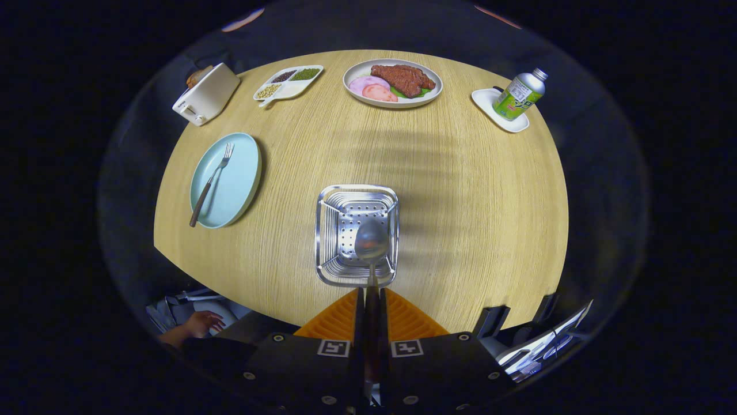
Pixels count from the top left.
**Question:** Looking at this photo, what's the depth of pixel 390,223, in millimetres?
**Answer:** 266

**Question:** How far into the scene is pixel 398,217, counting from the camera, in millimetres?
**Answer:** 268

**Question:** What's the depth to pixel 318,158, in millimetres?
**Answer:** 287

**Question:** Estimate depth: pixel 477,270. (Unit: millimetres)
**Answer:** 257

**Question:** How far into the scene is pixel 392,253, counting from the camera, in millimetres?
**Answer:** 262

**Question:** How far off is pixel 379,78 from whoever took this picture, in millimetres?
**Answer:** 286

